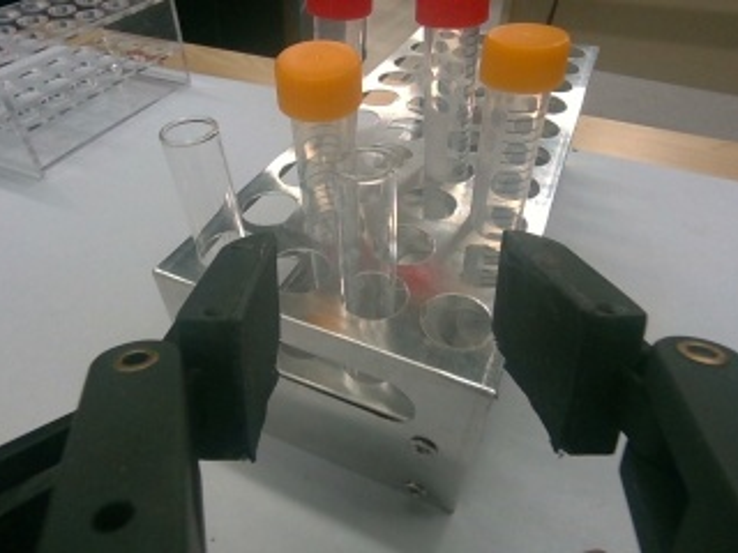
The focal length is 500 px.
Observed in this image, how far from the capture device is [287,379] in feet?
0.516

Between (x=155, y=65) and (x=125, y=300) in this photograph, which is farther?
(x=155, y=65)

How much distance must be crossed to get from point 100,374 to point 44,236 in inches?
9.75

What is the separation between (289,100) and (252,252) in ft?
0.144

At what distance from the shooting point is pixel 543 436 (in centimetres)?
19.1

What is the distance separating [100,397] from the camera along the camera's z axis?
0.061 m

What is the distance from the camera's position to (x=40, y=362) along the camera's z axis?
0.207 m

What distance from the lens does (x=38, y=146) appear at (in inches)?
11.86

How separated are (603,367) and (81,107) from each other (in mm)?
359

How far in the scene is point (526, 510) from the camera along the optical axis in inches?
6.73

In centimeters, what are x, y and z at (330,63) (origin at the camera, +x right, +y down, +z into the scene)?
(-0.9, -5.0, 11.6)

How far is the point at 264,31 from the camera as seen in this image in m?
1.436

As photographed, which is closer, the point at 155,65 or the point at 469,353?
the point at 469,353

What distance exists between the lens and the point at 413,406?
136 millimetres

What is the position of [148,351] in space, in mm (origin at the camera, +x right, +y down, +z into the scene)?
(-32, 11, 71)

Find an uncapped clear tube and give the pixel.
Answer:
[367, 224]

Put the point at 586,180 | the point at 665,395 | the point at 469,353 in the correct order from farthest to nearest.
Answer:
1. the point at 586,180
2. the point at 469,353
3. the point at 665,395

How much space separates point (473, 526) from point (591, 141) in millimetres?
324
